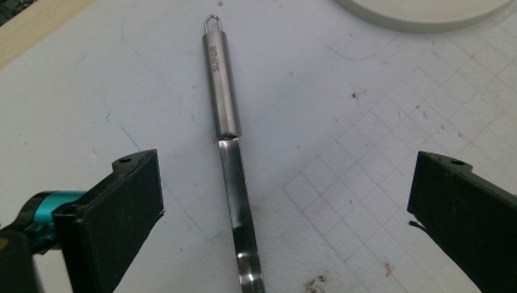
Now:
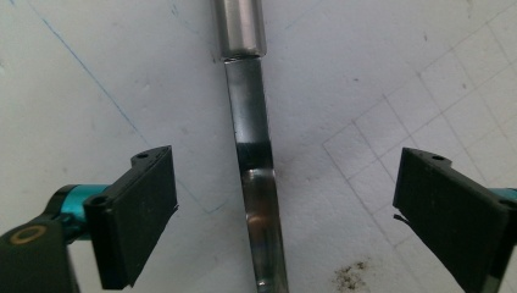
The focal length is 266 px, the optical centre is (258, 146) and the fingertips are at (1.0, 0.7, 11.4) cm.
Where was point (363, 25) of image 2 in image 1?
[298, 116]
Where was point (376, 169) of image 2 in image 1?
[320, 202]
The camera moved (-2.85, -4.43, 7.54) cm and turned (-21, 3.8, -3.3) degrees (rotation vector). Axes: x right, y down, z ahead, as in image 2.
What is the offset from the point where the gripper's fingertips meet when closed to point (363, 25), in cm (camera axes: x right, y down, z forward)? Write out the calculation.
Same point in image 1: (298, 116)
Lens distortion: small
Without the rotation = (298, 116) rotated by (21, -3.8, 3.3) degrees = (288, 11)
Shift in x = 288 - 363 = -75 px
Pixels from centre = 288 - 258 = 30 px
Depth = (focal length · move right - pixels from centre · move ahead) / shift = (266 · (-2.85) - 30 · 7.54) / (-75) = (-758.1 - 226.2) / (-75) = -984.3 / (-75) = 13.1 cm
Right of the camera = (x - centre x) · depth / focal length = (363 - 258) · 13.1 / 266 = 5.2 cm
Down from the camera = (y - centre y) · depth / focal length = (25 - 146) · 13.1 / 266 = -6.0 cm
Offset = (right, down, depth) - fingertips = (5.2, -6.0, 13.1) - (1.0, 0.7, 11.4) = (4.2, -6.7, 1.7) cm
Between the fingers? no
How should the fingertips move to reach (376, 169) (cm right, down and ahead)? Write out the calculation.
Same point in image 1: (320, 202)
Lens distortion: small
Without the rotation = (320, 202) rotated by (21, -3.8, 3.3) degrees = (300, 106)
Shift in x = 300 - 376 = -76 px
Pixels from centre = 300 - 258 = 42 px
Depth = (focal length · move right - pixels from centre · move ahead) / shift = (266 · (-2.85) - 42 · 7.54) / (-76) = (-758.1 - 316.68) / (-76) = -1074.78 / (-76) = 14.1 cm
Right of the camera = (x - centre x) · depth / focal length = (376 - 258) · 14.1 / 266 = 6.3 cm
Down from the camera = (y - centre y) · depth / focal length = (169 - 146) · 14.1 / 266 = 1.2 cm
Offset = (right, down, depth) - fingertips = (6.3, 1.2, 14.1) - (1.0, 0.7, 11.4) = (5.3, 0.5, 2.7) cm
Between the fingers? no
